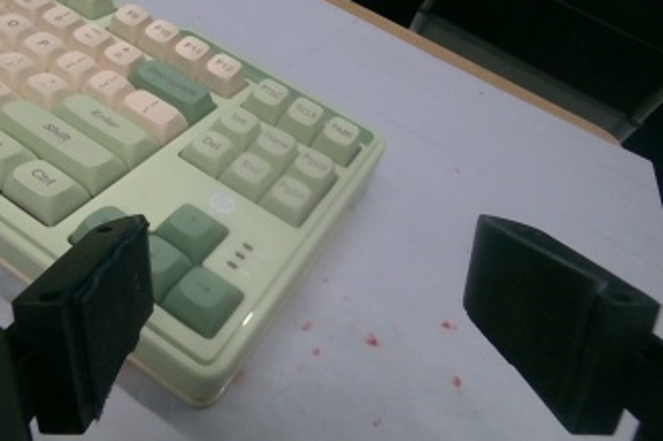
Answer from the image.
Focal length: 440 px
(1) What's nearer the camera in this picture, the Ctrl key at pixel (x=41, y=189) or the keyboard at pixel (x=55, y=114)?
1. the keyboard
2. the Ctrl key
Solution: 2. the Ctrl key
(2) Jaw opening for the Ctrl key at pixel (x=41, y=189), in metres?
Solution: 0.016 m.
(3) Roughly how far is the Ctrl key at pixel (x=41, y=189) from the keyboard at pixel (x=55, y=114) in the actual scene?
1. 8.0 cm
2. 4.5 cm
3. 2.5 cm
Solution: 2. 4.5 cm
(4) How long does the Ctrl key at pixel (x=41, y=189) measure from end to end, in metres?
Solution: 0.023 m.
